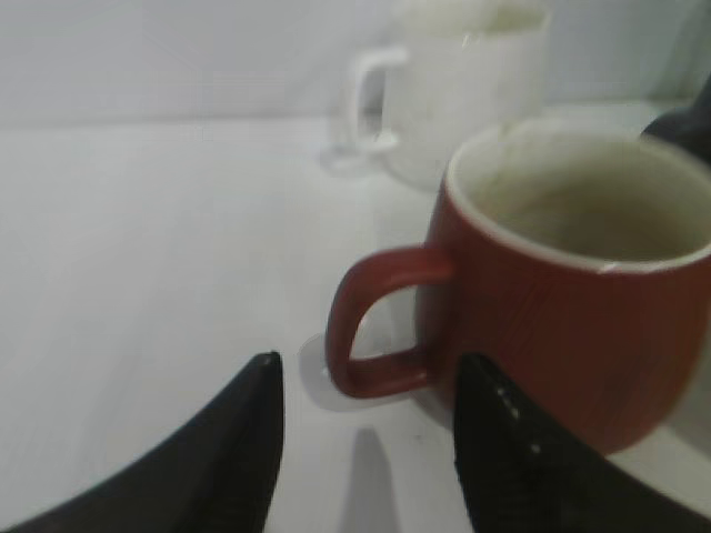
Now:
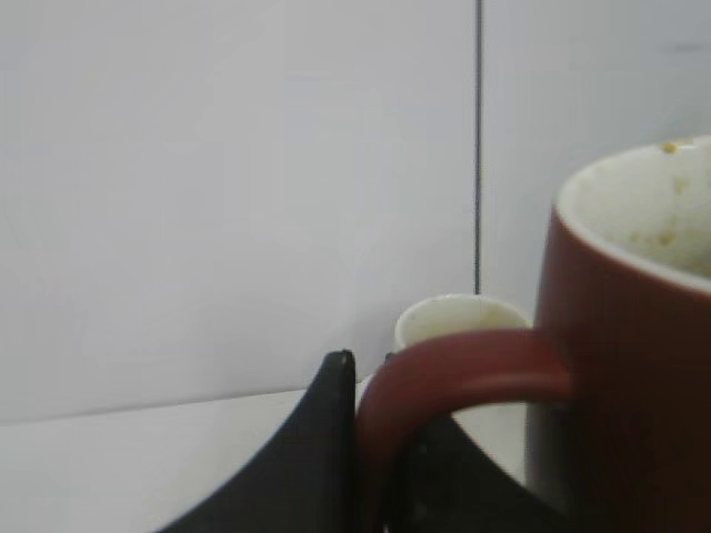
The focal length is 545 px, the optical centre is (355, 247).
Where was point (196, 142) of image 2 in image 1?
out of view
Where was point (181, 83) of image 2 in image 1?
out of view
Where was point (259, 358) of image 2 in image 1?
[239, 71]
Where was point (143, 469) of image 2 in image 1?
[110, 167]
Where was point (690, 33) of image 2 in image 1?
out of view
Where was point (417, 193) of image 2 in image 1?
out of view
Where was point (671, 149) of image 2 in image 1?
moved
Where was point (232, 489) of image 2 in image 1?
on the gripper
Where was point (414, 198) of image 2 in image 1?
out of view
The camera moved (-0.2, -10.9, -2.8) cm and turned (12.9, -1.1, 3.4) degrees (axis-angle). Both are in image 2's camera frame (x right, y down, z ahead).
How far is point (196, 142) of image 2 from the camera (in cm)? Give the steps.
Match in image 1: out of view, so can't triangulate
Depth by eye ≈ 33.2 cm
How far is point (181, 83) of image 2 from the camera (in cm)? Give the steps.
Match in image 1: out of view, so can't triangulate
Depth by eye ≈ 31.7 cm
